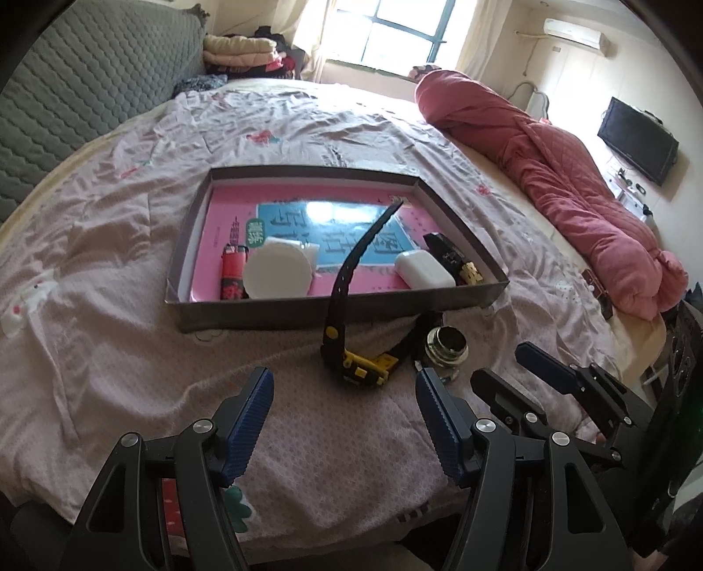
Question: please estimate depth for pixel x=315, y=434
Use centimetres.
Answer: Approximately 15.5 centimeters.

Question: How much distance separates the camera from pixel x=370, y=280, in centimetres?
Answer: Pixel x=370, y=280 sits about 24.6 centimeters away.

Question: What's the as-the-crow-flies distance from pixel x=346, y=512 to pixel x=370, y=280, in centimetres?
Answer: Around 19.0 centimeters, point to point.

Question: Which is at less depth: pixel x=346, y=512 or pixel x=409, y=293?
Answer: It's pixel x=346, y=512.

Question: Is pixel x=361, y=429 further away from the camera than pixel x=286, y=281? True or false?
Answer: False.

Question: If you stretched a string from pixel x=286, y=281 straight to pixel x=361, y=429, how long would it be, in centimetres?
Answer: It comes to 11.4 centimeters.

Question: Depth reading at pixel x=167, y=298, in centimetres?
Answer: Estimated at 15.2 centimeters.

